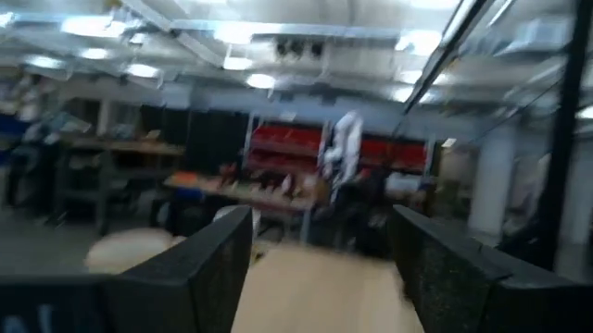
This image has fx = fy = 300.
closest to lens, point (x=172, y=47) or point (x=65, y=159) = point (x=65, y=159)
measured depth of point (x=266, y=60) (m) = 4.24
est. distance point (x=172, y=47) to point (x=493, y=131) (m) = 4.88
farthest of point (x=324, y=102) and point (x=270, y=207) = point (x=324, y=102)
point (x=493, y=131)-point (x=225, y=182) closer to camera = point (x=225, y=182)
